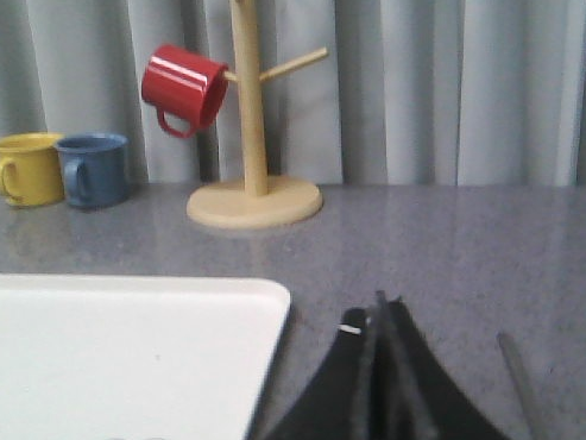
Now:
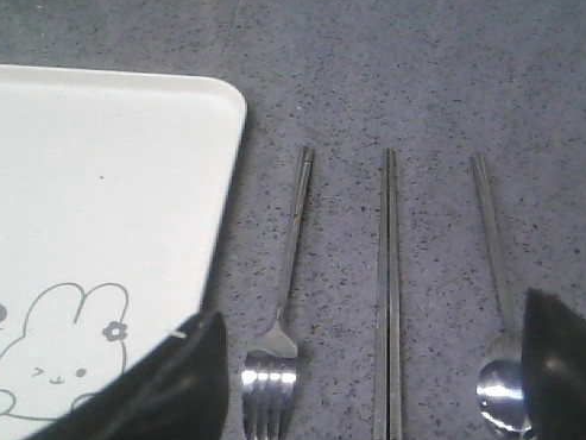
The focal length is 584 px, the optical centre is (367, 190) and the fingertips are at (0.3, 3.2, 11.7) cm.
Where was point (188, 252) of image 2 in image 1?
[230, 414]
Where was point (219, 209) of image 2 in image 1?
[260, 378]
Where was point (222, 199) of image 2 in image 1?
[264, 370]
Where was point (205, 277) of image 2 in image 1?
[244, 434]
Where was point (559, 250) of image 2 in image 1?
out of view
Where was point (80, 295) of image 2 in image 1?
out of view
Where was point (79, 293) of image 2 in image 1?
out of view
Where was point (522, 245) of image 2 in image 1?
[558, 407]
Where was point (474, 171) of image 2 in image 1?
[503, 347]
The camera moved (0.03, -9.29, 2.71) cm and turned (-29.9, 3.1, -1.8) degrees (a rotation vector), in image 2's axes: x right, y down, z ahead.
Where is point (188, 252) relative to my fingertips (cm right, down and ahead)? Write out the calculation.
In image 1: (230, 414)
Lens distortion: small
With the camera's turn undone = (230, 414) rotated by (29.9, -3.1, 1.8) degrees = (202, 94)
Shift in y = 94 - 252 = -158 px
Pixels from centre = 94 - 190 = -96 px
Depth = (focal length * move down - pixels from centre * move ahead) / shift = (584 * (-9.29) - (-96) * 2.71) / (-158) = (-5425.36 - (-260.16)) / (-158) = -5165.2 / (-158) = 32.7 cm
Right of the camera = (x - centre x) * depth / focal length = (188 - 367) * 32.7 / 584 = -10.0 cm
Down from the camera = (y - centre y) * depth / focal length = (252 - 190) * 32.7 / 584 = 3.5 cm
From the fingertips = (right, down, depth) - fingertips = (-10.0, 3.5, 32.7) - (0.3, 3.2, 11.7) = (-10.3, 0.3, 21.0) cm
Between the fingers? no
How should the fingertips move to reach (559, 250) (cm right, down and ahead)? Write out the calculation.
In image 1: out of view, so can't triangulate
Estimated depth ~ 33.9 cm
Right of the camera = (x - centre x) * depth / focal length = (559 - 367) * 33.9 / 584 = 11.1 cm
Down from the camera = (y - centre y) * depth / focal length = (250 - 190) * 33.9 / 584 = 3.5 cm
From the fingertips = (right, down, depth) - fingertips = (11.1, 3.5, 33.9) - (0.3, 3.2, 11.7) = (10.8, 0.3, 22.2) cm
Between the fingers? no
